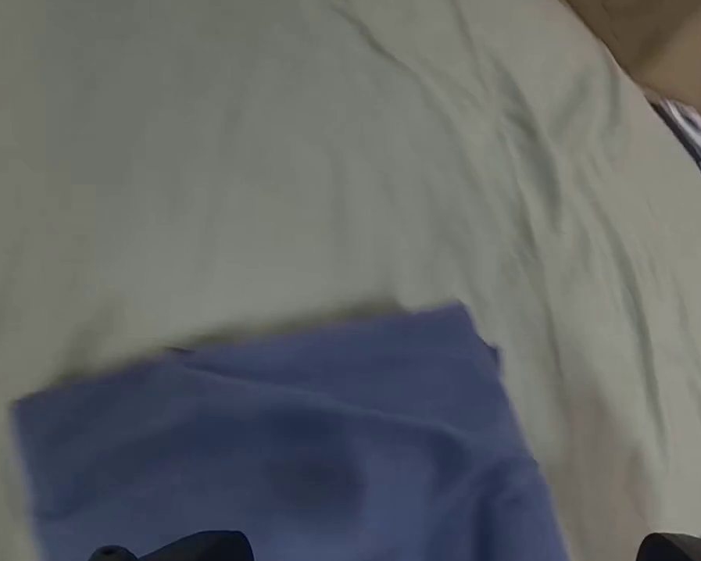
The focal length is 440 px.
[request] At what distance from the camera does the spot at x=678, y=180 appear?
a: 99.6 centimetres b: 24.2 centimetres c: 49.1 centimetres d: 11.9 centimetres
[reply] c
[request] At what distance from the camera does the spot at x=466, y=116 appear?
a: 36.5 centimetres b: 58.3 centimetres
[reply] a
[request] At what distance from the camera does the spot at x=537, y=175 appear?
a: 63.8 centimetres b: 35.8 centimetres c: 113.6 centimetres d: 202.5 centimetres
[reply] b
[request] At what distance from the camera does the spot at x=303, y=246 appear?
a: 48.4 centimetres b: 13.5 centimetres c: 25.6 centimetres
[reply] c
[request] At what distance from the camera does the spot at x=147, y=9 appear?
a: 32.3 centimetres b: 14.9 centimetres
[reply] a
